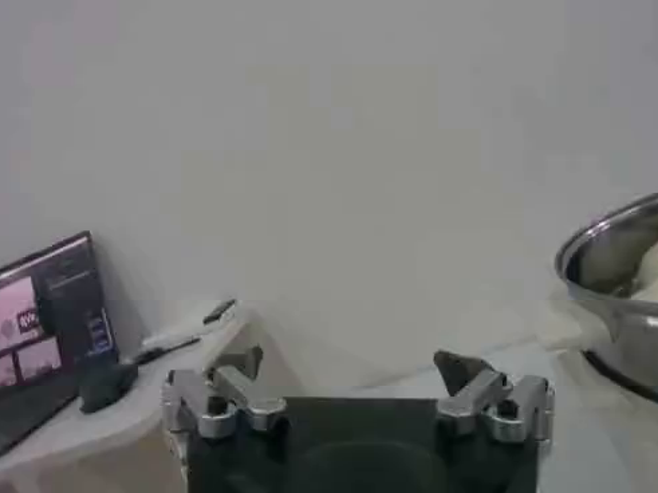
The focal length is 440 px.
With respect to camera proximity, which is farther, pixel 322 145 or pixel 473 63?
pixel 322 145

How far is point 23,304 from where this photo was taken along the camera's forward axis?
82.0 cm

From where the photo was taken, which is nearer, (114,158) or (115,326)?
(114,158)

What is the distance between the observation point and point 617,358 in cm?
30.2

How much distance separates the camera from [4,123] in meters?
0.805

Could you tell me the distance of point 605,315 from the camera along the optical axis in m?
0.296

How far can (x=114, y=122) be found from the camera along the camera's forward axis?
0.766m

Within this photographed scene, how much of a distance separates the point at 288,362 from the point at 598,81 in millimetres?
665

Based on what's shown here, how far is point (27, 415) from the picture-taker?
61.3 centimetres

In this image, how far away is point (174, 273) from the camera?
0.814m

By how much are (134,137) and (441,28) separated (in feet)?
1.743

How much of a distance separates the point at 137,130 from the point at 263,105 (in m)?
0.233

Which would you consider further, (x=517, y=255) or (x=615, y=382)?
(x=517, y=255)

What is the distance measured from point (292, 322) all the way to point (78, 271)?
1.326 ft

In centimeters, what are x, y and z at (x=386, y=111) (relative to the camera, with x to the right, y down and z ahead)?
(8.8, -20.6, 67.8)

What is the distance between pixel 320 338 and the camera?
0.793 metres

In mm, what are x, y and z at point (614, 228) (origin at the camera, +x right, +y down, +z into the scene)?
(282, -18, 434)
